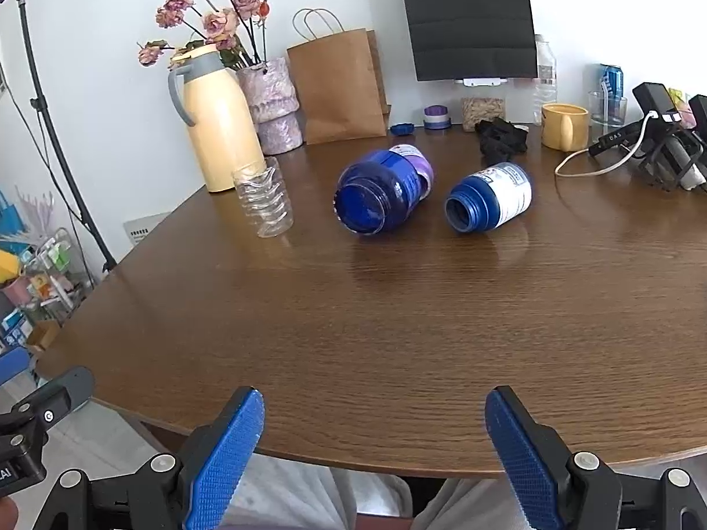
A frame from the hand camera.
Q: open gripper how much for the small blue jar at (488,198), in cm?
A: Best guess: 6.1 cm.
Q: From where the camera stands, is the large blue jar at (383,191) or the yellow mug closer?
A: The large blue jar, it seems.
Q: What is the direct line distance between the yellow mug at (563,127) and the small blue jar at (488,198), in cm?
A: That's roughly 33.0 cm.
